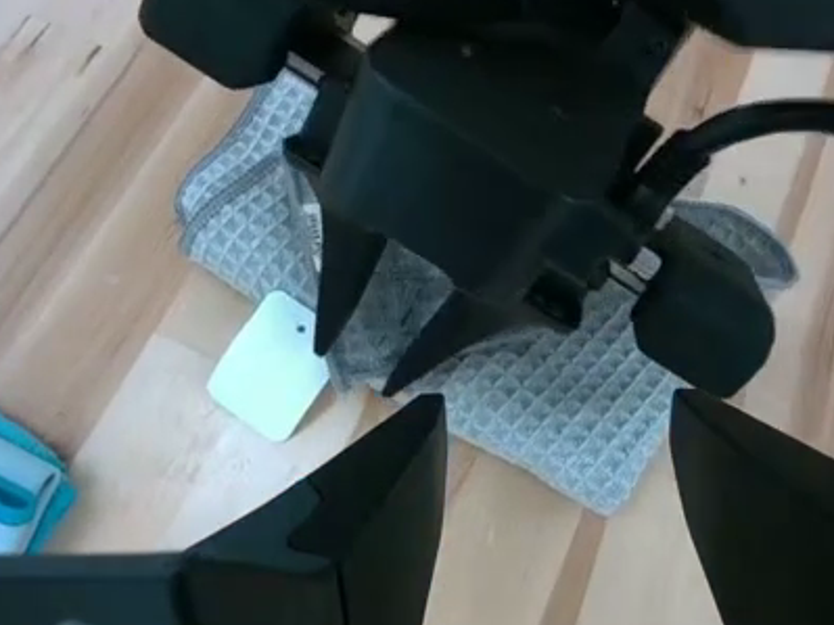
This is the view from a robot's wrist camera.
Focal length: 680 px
depth of the grey waffle-weave microfiber towel at pixel 559,398
a. 0.245 meters b. 0.522 meters
Answer:
a
Would the tool's pointing direction hit within 0.05 meters of the grey waffle-weave microfiber towel at pixel 559,398?
a. Yes b. No
Answer:
b
